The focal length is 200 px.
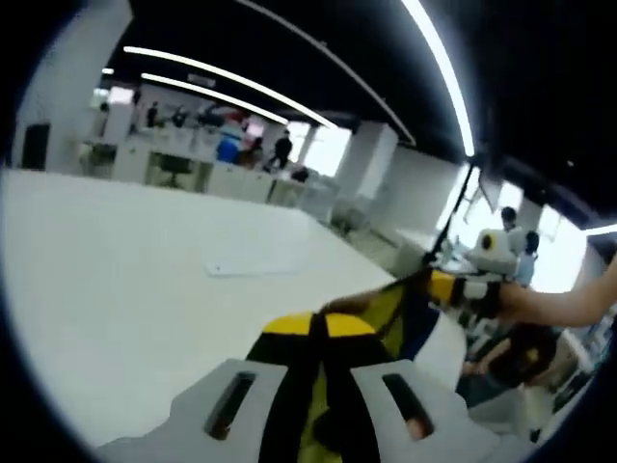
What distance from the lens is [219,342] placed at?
0.915 feet

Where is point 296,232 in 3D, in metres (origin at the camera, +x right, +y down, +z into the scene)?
(-0.091, 0.031, 0.939)

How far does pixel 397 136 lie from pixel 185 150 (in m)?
4.570

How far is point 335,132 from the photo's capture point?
6170 millimetres

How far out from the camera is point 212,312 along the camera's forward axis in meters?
0.334

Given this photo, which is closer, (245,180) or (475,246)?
(475,246)

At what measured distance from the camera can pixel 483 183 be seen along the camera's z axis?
60.5 centimetres

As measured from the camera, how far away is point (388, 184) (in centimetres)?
531.3

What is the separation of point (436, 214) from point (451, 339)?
15.163 feet

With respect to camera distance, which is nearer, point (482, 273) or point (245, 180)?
point (482, 273)

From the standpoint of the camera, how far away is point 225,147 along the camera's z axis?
82.87 inches

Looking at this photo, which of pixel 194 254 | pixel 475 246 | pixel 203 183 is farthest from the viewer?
pixel 203 183

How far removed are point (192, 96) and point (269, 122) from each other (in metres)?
3.158

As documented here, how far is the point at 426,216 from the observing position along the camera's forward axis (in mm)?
4543

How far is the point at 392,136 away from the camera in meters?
4.327

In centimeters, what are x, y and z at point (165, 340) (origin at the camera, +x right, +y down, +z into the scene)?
(-24.0, 18.2, 22.1)

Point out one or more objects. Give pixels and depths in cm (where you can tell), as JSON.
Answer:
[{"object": "counter", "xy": [125, 289]}, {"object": "template", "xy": [253, 261], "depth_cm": 56.8}, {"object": "garment", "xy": [323, 381]}]

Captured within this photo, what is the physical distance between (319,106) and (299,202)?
4021 mm
